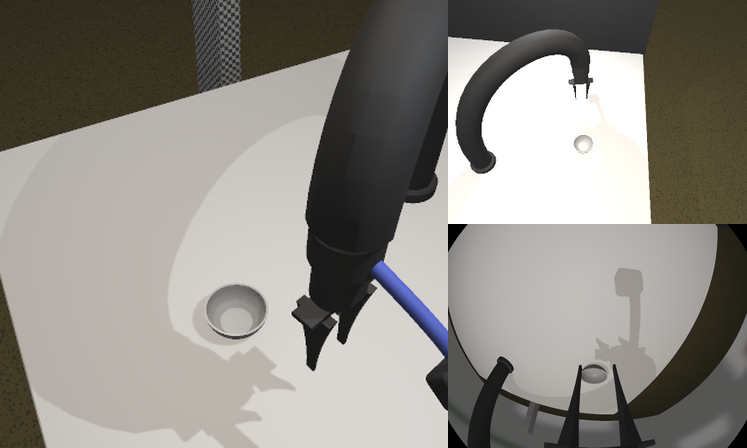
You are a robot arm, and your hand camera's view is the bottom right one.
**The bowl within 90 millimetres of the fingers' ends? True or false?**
false

